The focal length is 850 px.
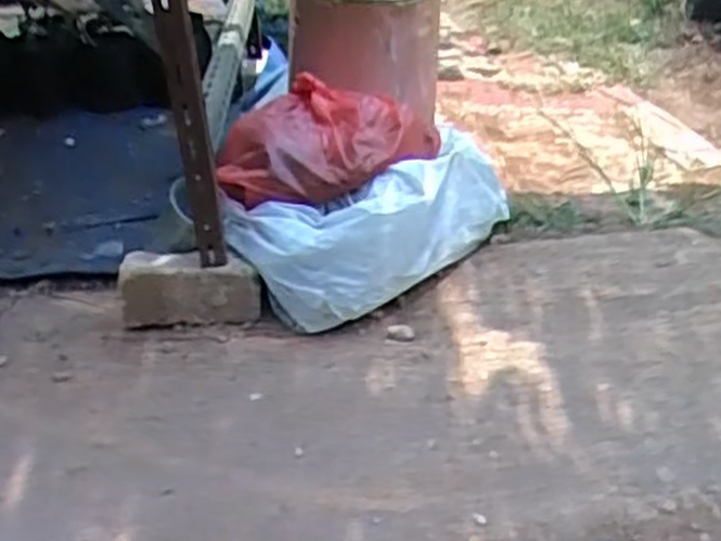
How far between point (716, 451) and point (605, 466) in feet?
0.45

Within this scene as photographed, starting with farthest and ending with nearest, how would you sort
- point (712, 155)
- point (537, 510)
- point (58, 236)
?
point (712, 155) → point (58, 236) → point (537, 510)

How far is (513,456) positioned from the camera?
100.6cm

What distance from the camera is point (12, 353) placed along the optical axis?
124.1cm

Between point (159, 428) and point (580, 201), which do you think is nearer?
point (159, 428)

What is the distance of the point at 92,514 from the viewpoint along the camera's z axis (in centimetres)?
94.2

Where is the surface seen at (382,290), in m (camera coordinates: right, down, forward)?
(0.031, 0.028, 1.229)

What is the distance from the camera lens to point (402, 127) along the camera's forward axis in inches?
53.78

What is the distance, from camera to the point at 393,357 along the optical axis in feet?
3.83

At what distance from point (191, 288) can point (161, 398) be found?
0.18m

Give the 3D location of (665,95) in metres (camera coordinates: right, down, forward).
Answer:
(0.802, -0.460, 2.274)

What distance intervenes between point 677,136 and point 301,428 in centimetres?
137.6

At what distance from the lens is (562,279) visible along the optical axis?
132.7cm

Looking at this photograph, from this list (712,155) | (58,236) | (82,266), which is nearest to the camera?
(82,266)

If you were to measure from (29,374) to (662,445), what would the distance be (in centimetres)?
84.5

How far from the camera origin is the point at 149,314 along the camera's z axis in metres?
1.24

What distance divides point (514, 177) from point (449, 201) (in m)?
0.49

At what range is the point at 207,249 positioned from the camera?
4.057ft

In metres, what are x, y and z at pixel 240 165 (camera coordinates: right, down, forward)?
(-0.184, -0.161, 1.304)

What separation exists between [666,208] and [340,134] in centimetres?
67.7

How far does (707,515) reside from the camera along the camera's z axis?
923 millimetres

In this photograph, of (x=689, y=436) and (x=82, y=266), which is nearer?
(x=689, y=436)

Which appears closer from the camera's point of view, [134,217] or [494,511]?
[494,511]
